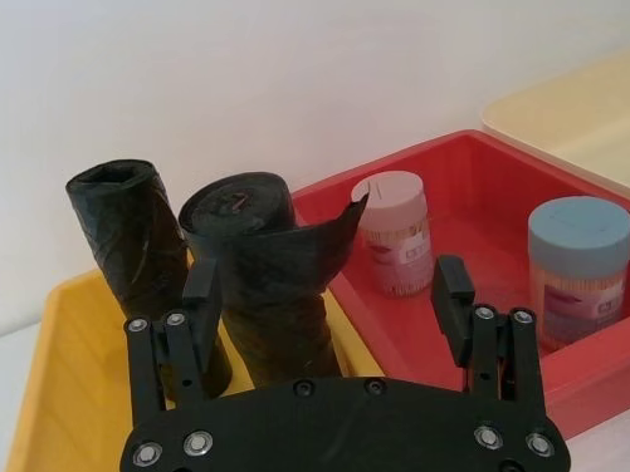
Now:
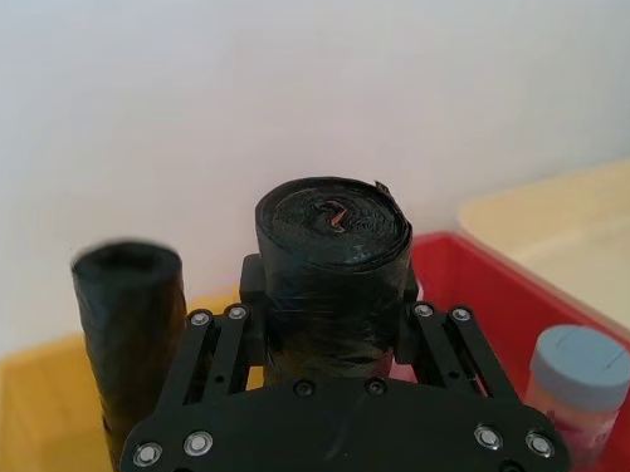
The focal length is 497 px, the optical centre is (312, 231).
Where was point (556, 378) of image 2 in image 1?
[547, 248]
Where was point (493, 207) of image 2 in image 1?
[525, 99]
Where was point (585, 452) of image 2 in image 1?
[589, 322]
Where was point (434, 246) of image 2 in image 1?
[455, 145]
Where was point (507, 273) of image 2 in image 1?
[524, 159]
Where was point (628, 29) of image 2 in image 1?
out of view
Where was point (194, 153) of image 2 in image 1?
[195, 84]
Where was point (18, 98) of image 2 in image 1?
[26, 54]
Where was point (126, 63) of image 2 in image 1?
[113, 5]
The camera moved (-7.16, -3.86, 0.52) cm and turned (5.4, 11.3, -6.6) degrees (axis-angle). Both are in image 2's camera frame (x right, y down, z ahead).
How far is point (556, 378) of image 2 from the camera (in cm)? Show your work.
Match in image 1: (547, 248)
Lens distortion: small
Corrected for the turn = (547, 248) rotated by (-5.4, -11.3, 6.6) degrees = (432, 312)
Shift in x = 432 - 556 = -124 px
Pixels from centre = 432 - 312 = 120 px
Depth = (focal length · move right - pixels from centre · move ahead) / shift = (497 · (-7.16) - 120 · 0.52) / (-124) = (-3558.52 - 62.4) / (-124) = -3620.92 / (-124) = 29.2 cm
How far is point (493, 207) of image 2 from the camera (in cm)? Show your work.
Match in image 1: (525, 99)
Lens distortion: small
Corrected for the turn = (525, 99) rotated by (-5.4, -11.3, 6.6) degrees = (424, 172)
Shift in x = 424 - 493 = -69 px
Pixels from centre = 424 - 312 = 112 px
Depth = (focal length · move right - pixels from centre · move ahead) / shift = (497 · (-7.16) - 112 · 0.52) / (-69) = (-3558.52 - 58.24) / (-69) = -3616.76 / (-69) = 52.4 cm
